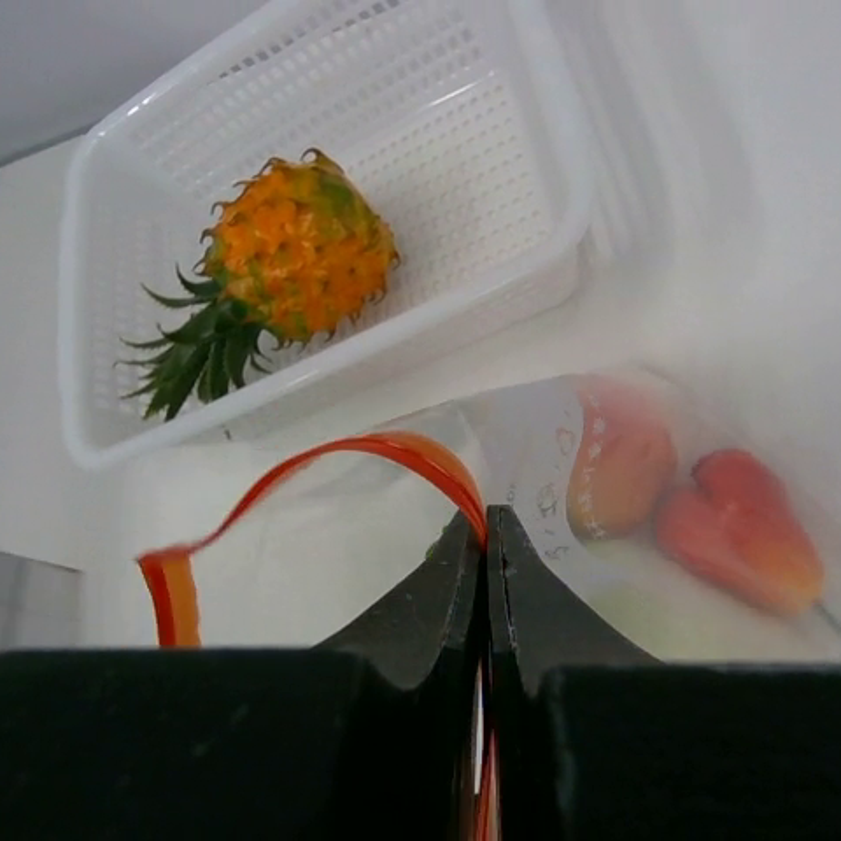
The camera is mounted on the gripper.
If the arm slides the pineapple to the right in the image, does that move it away from or toward the peach-coloured fruit at 626,465? Answer: Toward.
Does nudging the peach-coloured fruit at 626,465 on its right side, as the camera sees it, move it closer or farther, relative to the pineapple? Answer: Closer.
